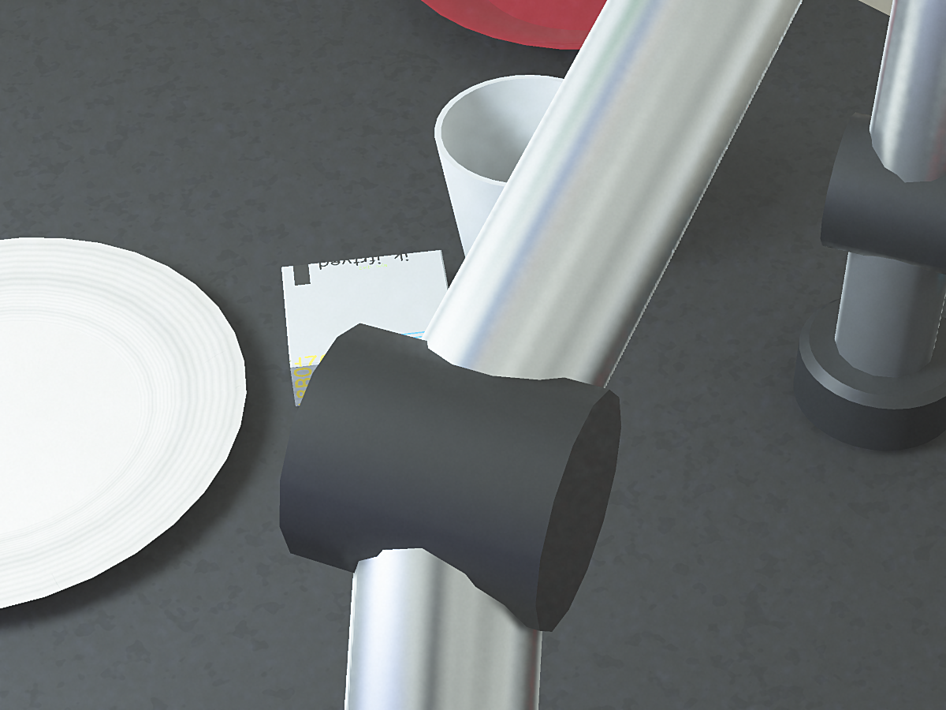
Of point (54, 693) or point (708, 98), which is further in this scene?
point (54, 693)

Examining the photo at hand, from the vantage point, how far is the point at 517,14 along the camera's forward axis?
1.07 metres

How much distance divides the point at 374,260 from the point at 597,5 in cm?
28.5

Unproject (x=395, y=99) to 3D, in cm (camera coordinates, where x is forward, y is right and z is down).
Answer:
(101.5, -4.4, -14.6)

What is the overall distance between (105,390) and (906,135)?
1.273 feet

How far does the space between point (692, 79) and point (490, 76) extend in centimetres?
60.8

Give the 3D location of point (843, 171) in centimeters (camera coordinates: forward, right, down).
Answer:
(73.2, 15.2, -7.5)

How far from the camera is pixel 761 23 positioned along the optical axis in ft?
1.45

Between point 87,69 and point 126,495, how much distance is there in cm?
34.9

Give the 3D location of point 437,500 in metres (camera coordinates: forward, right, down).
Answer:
(0.390, -0.008, 0.032)

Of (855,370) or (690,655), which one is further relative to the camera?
(855,370)

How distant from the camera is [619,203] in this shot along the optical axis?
1.374 feet

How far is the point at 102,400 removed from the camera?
84.2 centimetres

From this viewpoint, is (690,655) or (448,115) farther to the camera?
(448,115)

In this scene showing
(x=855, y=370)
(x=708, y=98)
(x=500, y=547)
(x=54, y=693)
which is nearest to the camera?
(x=500, y=547)

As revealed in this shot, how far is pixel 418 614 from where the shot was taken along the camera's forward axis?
1.288 feet

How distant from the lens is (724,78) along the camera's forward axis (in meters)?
0.43

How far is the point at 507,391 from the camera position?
0.40 meters

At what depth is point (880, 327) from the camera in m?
0.78

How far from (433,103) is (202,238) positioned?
16.5 cm

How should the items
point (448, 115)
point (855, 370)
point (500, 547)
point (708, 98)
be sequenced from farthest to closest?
point (448, 115), point (855, 370), point (708, 98), point (500, 547)

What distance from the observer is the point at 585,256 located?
41.4 centimetres

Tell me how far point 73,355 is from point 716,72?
0.51 meters
